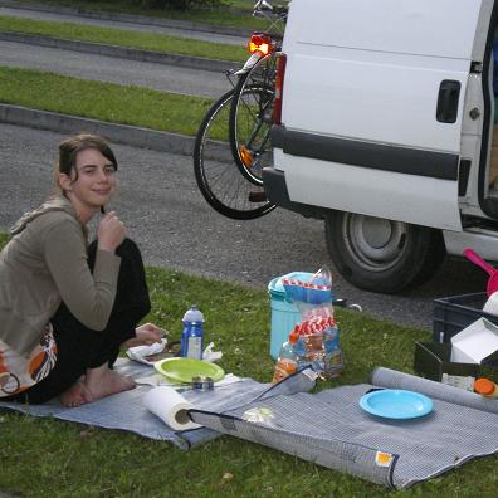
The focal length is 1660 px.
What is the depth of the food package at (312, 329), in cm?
567.8
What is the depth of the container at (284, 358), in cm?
554.2
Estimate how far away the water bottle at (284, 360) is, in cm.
554.2
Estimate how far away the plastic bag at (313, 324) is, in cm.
567.8
